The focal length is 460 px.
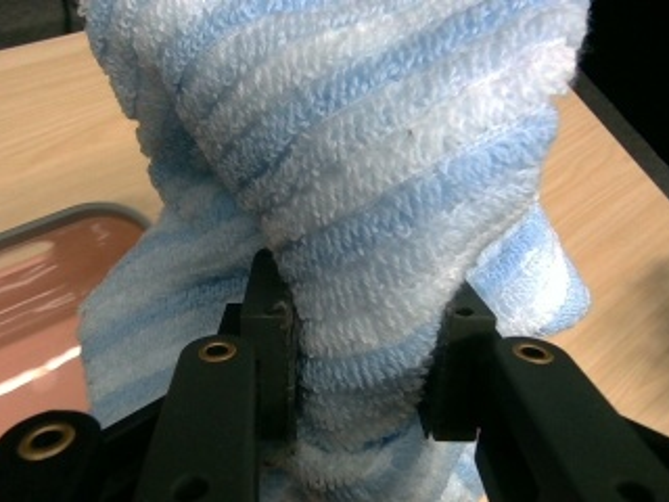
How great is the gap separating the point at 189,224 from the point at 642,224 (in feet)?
1.770

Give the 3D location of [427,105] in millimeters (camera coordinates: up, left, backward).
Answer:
(22, -14, -69)

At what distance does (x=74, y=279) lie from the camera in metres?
0.300

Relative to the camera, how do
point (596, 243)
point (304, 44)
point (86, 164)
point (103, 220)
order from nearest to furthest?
point (304, 44) < point (103, 220) < point (86, 164) < point (596, 243)

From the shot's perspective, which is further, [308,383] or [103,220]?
[103,220]

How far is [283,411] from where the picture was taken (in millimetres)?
77

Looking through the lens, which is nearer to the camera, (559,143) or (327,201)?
(327,201)

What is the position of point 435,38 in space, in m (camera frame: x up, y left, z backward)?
(0.033, -0.015, -0.071)

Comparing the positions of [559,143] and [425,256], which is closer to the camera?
[425,256]

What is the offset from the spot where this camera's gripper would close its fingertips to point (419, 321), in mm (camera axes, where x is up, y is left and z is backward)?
(-4, -11, 37)

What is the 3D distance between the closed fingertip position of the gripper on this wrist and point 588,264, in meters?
0.427

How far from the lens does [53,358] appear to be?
0.297 m

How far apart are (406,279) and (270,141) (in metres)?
0.031

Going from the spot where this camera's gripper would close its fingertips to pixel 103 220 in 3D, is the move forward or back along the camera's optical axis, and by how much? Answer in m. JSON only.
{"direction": "forward", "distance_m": 0.147}

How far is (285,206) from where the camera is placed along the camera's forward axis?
76 millimetres

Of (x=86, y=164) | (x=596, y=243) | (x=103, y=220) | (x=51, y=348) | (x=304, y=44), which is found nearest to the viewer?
(x=304, y=44)

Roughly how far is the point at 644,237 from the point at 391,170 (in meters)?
0.533

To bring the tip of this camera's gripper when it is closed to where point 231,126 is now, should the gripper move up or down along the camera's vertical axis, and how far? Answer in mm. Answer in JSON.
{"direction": "up", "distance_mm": 28}

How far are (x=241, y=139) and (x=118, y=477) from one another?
0.054 m

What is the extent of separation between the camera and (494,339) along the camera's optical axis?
3.02 inches

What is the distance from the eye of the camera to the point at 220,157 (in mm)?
79

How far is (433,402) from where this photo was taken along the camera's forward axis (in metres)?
0.081

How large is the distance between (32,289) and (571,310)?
0.308m

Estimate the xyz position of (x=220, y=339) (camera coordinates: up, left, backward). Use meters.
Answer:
(-0.014, 0.018, -0.072)

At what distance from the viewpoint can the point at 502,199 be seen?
0.075 metres

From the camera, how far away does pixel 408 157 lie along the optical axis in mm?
70
